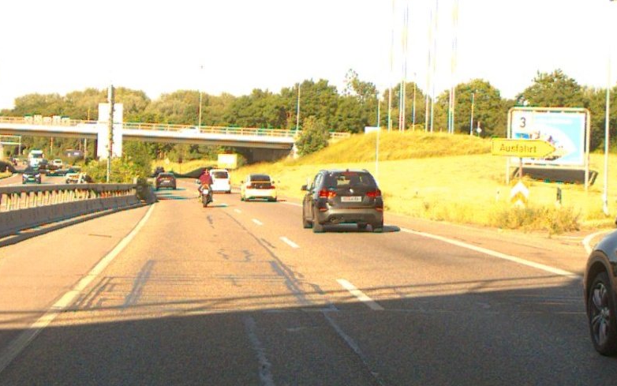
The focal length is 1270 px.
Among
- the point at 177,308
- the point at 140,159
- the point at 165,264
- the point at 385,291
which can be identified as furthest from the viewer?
the point at 140,159

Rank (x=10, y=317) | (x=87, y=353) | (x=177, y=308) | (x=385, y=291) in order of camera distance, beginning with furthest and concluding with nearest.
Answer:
(x=385, y=291) > (x=177, y=308) > (x=10, y=317) > (x=87, y=353)

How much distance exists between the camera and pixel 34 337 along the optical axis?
1152 centimetres

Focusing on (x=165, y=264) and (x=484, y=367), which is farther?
(x=165, y=264)

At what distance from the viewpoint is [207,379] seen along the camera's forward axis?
30.7 ft

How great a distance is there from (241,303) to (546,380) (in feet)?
18.8

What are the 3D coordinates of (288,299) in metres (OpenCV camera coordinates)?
(-0.24, 1.21, 15.24)

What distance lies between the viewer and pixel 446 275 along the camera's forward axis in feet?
64.0

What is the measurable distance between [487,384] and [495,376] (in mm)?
361

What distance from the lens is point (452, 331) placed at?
12.3 metres

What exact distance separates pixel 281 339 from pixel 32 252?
10.9m

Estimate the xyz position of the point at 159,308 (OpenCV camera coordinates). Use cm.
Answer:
(-165, 121, 1407)

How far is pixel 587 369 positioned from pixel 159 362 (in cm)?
335

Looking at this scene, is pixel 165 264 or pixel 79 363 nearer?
pixel 79 363

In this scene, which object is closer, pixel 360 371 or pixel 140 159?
pixel 360 371

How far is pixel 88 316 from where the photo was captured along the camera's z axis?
43.0 feet

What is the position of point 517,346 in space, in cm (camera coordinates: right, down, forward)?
(182, 128, 1129)

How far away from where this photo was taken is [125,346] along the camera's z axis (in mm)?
10987

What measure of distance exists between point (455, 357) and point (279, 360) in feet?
4.74

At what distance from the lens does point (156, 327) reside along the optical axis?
12343mm

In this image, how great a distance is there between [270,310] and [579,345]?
379cm

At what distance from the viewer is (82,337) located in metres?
11.6

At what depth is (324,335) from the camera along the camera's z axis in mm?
11937
